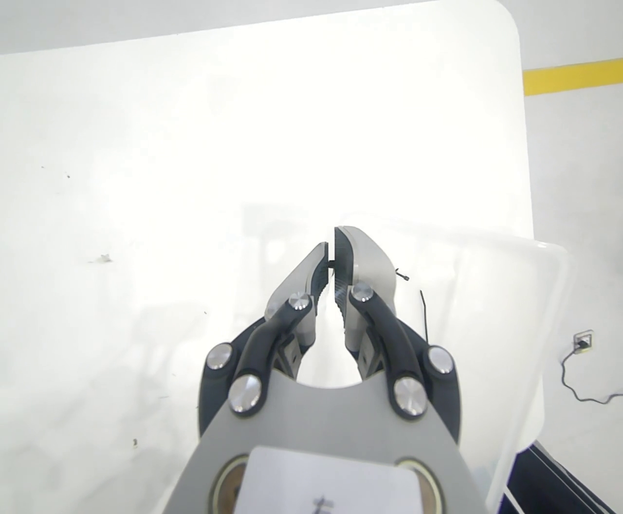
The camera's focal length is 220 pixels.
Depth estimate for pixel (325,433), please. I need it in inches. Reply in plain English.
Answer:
Pixel (325,433) has a depth from the camera of 2.4 inches.
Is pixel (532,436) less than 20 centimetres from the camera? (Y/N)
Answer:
N
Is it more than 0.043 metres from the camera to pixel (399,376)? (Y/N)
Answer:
Y
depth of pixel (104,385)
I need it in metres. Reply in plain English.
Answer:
In this image, the depth of pixel (104,385) is roughly 0.227 metres.
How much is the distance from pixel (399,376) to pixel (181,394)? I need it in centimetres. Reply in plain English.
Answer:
In the real scene, pixel (399,376) and pixel (181,394) are separated by 28.6 centimetres, point to point.
